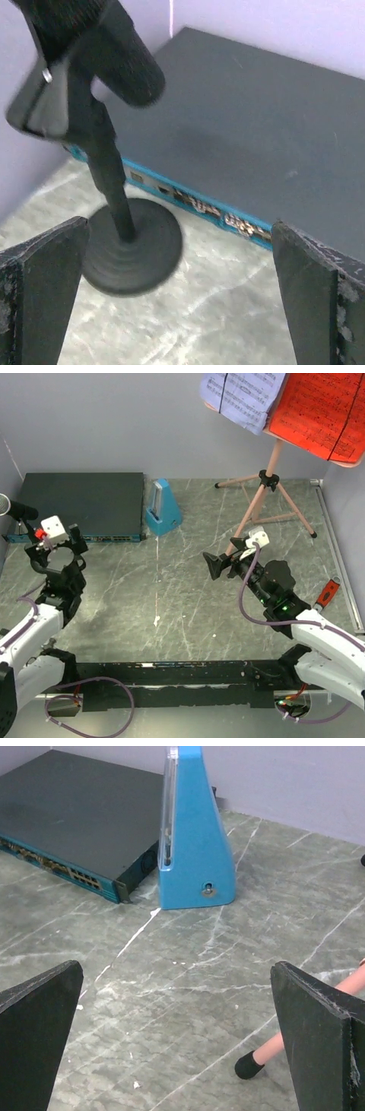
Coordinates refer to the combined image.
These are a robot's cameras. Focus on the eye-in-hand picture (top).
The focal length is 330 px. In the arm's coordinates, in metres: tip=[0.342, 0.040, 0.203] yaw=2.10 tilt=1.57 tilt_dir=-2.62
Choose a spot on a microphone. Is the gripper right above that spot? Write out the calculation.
Microphone: at (113, 174)
Going straight down, the gripper lands at: (177, 336)
Gap right in the picture ≈ -0.050 m
Gap up in the picture ≈ 0.078 m
Picture right, in the arm's axes = (cos(yaw), sin(yaw)) = (cos(2.10), sin(2.10)) = (-0.505, 0.863)
Picture up, in the arm's axes = (-sin(yaw), cos(yaw)) = (-0.863, -0.505)
Move = gap right * picture right + gap up * picture up = -0.050 * (-0.505, 0.863) + 0.078 * (-0.863, -0.505) = (-0.042, -0.083) m
New position = tip + move = (0.342, 0.040) + (-0.042, -0.083) = (0.300, -0.043) m
Distance to move = sqrt((-0.042)^2 + (-0.083)^2) = 0.093 m
Lined up (within 0.02 m)? 0.093 >= 0.02, so no
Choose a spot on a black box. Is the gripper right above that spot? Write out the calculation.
Black box: at (328, 153)
Going straight down, the gripper lands at: (177, 336)
Gap right in the picture ≈ 0.165 m
Gap up in the picture ≈ 0.185 m
Picture right, in the arm's axes = (cos(yaw), sin(yaw)) = (cos(2.10), sin(2.10)) = (-0.505, 0.863)
Picture up, in the arm's axes = (-sin(yaw), cos(yaw)) = (-0.863, -0.505)
Move = gap right * picture right + gap up * picture up = 0.165 * (-0.505, 0.863) + 0.185 * (-0.863, -0.505) = (-0.243, 0.049) m
New position = tip + move = (0.342, 0.040) + (-0.243, 0.049) = (0.099, 0.089) m
Distance to move = sqrt((-0.243)^2 + 0.049^2) = 0.248 m
Lined up (within 0.02 m)? 0.248 >= 0.02, so no
